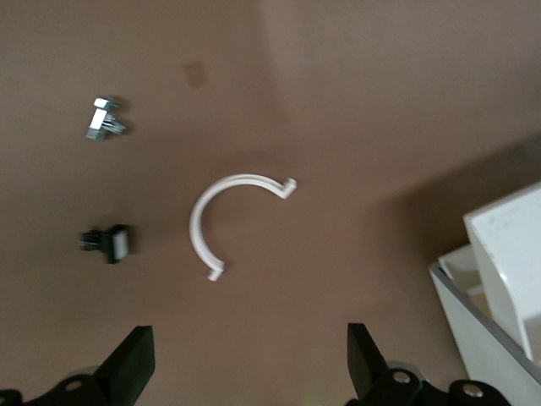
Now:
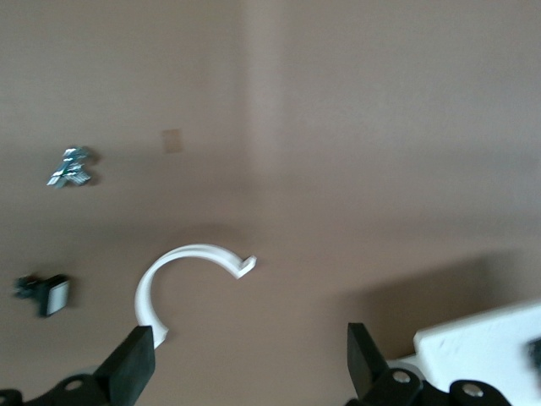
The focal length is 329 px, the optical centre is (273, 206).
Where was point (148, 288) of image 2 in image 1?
[199, 224]
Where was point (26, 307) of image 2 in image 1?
[96, 256]
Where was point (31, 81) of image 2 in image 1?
[48, 36]
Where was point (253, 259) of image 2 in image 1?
[293, 179]
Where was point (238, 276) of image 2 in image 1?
[283, 197]
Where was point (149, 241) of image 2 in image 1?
[192, 179]
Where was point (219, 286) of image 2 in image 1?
[265, 211]
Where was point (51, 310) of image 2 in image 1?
[117, 256]
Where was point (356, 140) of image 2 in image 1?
[380, 40]
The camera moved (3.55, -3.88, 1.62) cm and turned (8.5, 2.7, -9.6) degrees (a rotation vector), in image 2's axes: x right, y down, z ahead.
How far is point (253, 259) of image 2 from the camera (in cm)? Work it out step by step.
Match in image 1: (293, 179)
Lens distortion: small
Without the rotation = (293, 179) rotated by (-8.5, -2.7, 9.6) degrees = (278, 230)
Shift in y = 230 - 259 = -29 px
Pixels from centre = 230 - 206 = 24 px
Depth = (focal length × move down - pixels from centre × move ahead) / shift = (329 × (-3.88) - 24 × 1.62) / (-29) = (-1276.52 - 38.88) / (-29) = -1315.4 / (-29) = 45.4 cm
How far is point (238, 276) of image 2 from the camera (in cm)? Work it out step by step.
Match in image 1: (283, 197)
Lens distortion: small
Without the rotation = (283, 197) rotated by (-8.5, -2.7, 9.6) degrees = (265, 246)
Shift in y = 246 - 276 = -30 px
Pixels from centre = 246 - 206 = 40 px
Depth = (focal length × move down - pixels from centre × move ahead) / shift = (329 × (-3.88) - 40 × 1.62) / (-30) = (-1276.52 - 64.8) / (-30) = -1341.32 / (-30) = 44.7 cm
